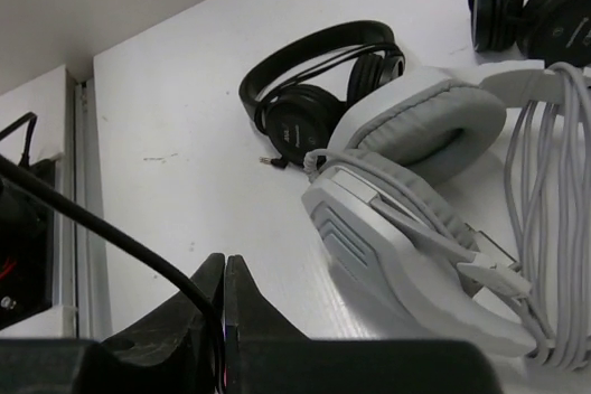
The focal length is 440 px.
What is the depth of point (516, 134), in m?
0.318
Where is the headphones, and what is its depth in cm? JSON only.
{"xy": [298, 113], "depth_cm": 34.3}
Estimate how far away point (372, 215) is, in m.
0.228
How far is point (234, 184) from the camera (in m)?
0.403
